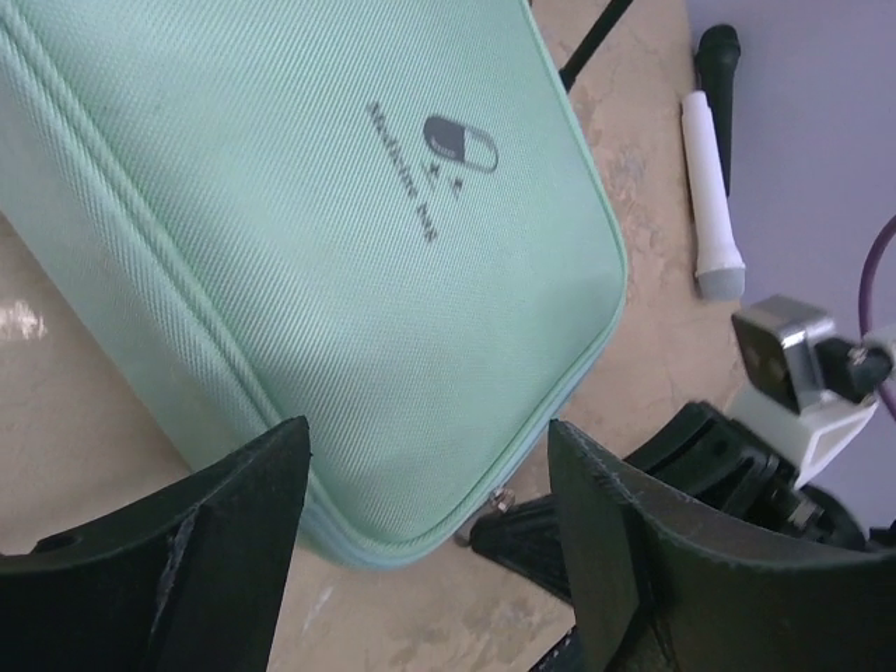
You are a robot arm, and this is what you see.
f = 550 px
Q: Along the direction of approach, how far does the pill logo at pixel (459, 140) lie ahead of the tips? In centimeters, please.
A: The pill logo at pixel (459, 140) lies ahead of the gripper tips, along the gripper axis, by 12.6 cm.
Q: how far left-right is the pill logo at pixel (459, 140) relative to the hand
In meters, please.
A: The horizontal offset in the image from the tool tip to the pill logo at pixel (459, 140) is 0.010 m right.
